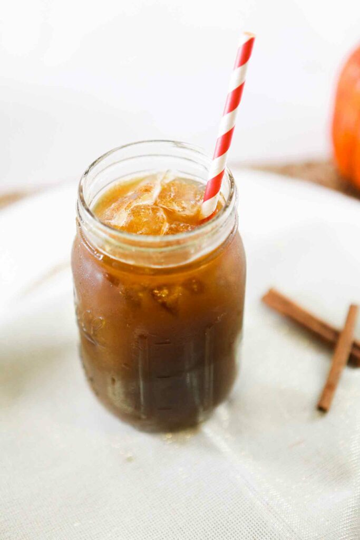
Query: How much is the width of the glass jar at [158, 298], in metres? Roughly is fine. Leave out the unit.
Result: 0.08
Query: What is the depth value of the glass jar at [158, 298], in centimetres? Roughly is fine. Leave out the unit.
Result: 46
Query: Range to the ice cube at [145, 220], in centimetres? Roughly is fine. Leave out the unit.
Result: 47
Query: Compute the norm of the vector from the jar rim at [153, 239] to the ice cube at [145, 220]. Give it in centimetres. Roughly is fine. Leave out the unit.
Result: 3
